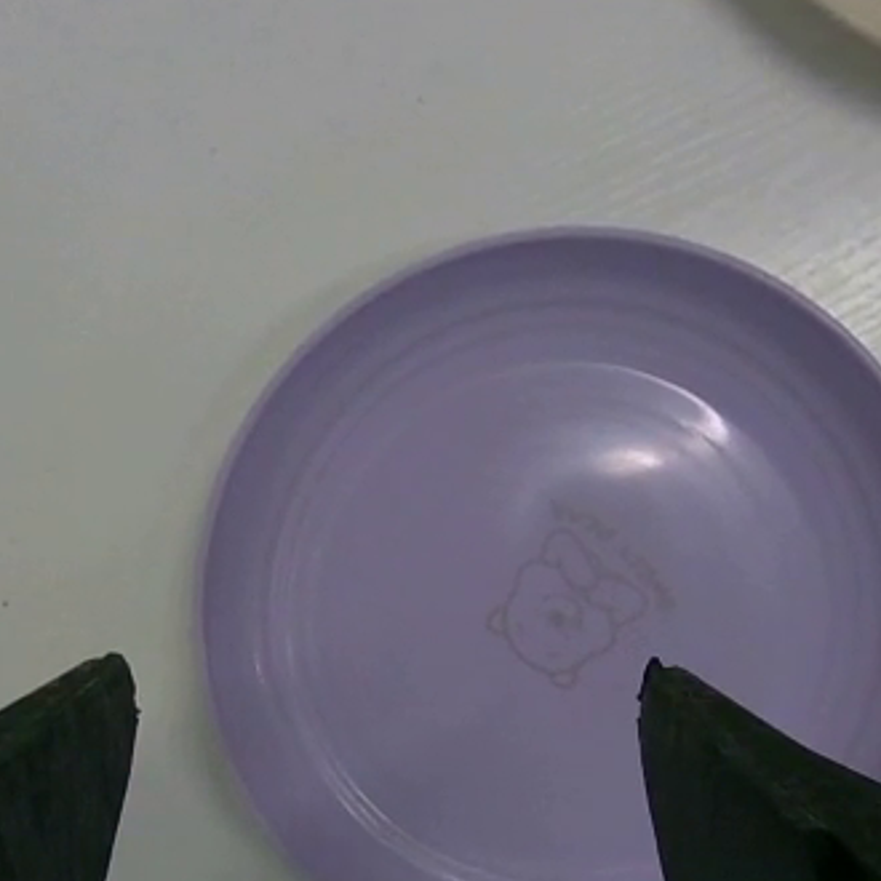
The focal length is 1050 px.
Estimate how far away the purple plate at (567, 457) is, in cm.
27.1
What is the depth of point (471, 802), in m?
0.288
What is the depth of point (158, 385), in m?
0.300
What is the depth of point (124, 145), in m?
0.302
